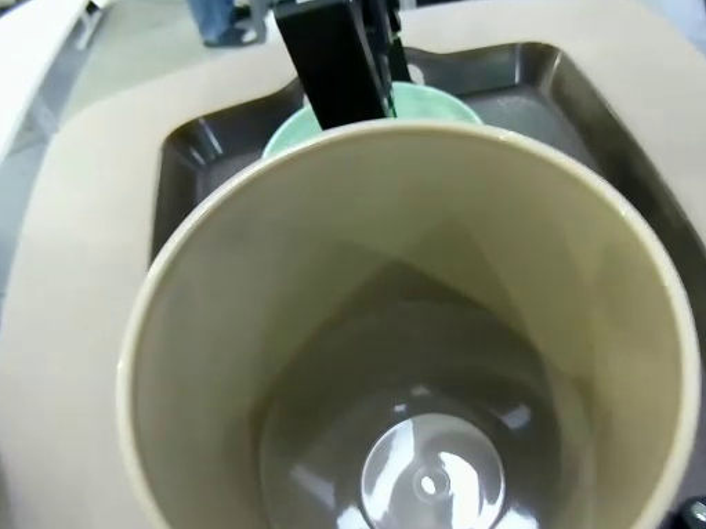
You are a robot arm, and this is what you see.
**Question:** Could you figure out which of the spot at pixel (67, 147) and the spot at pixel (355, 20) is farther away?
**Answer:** the spot at pixel (67, 147)

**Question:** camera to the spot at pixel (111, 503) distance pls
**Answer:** 0.216 m

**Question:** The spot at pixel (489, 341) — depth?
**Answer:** 0.158 m

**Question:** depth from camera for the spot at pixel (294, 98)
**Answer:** 0.347 m

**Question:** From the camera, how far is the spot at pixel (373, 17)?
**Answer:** 0.185 m

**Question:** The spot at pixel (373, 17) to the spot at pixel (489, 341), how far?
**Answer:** 0.133 m

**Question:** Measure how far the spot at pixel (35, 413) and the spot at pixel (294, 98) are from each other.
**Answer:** 0.273 m

